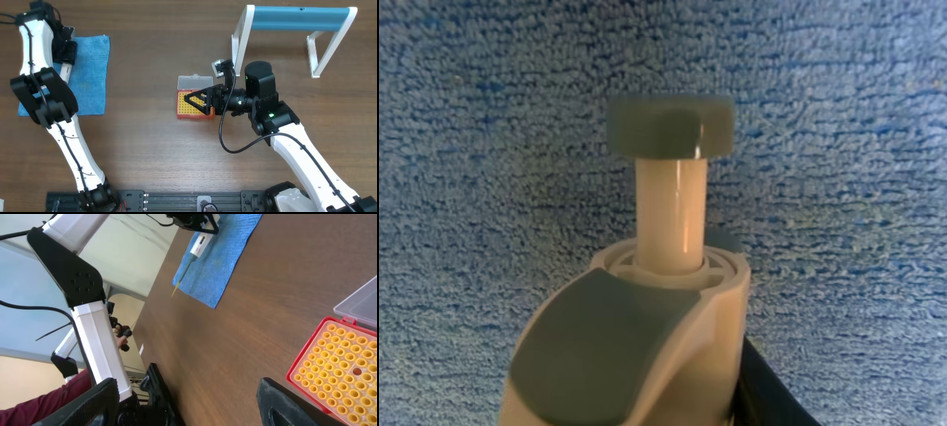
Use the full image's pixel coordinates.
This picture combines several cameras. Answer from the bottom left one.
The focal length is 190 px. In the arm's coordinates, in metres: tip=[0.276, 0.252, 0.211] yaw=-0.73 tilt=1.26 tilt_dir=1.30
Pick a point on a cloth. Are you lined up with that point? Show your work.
Cloth: pixel (227, 257)
Where the gripper would land if it went straight down: (354, 417)
Error right in the picture ~ -0.137 m
Error up in the picture ~ 0.360 m
Picture right, in the arm's axes = (cos(yaw), sin(yaw)) = (cos(-0.73), sin(-0.73)) = (0.745, -0.667)
Picture up, in the arm's axes = (-sin(yaw), cos(yaw)) = (0.667, 0.745)
Move = error right * picture right + error up * picture up = -0.137 * (0.745, -0.667) + 0.360 * (0.667, 0.745) = (0.138, 0.360) m
New position = tip + move = (0.276, 0.252) + (0.138, 0.360) = (0.414, 0.612) m
Distance to move = sqrt(0.138**2 + 0.360**2) = 0.386 m
Lined up (within 0.02 m)? 0.386 >= 0.02, so no
